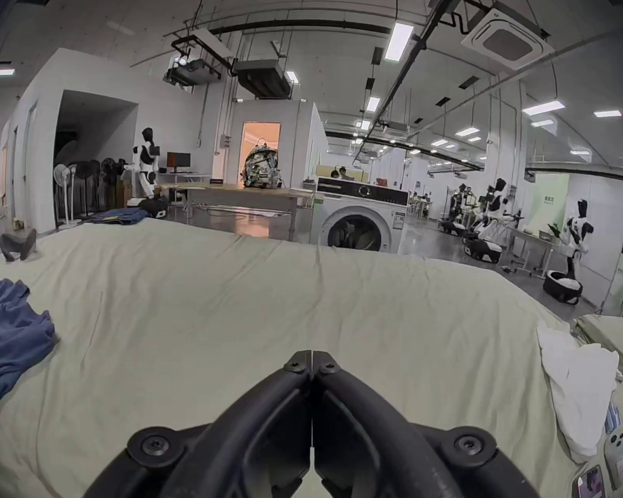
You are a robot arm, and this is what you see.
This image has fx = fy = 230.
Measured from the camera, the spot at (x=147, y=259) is 0.5 meters away.
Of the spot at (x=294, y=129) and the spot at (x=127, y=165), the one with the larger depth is the spot at (x=294, y=129).
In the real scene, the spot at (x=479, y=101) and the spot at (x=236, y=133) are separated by 7.7 meters, point to point.
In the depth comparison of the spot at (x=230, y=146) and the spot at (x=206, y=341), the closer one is the spot at (x=206, y=341).
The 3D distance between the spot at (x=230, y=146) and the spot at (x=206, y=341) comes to 7.0 meters.
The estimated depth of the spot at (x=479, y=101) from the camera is 4.9 meters.
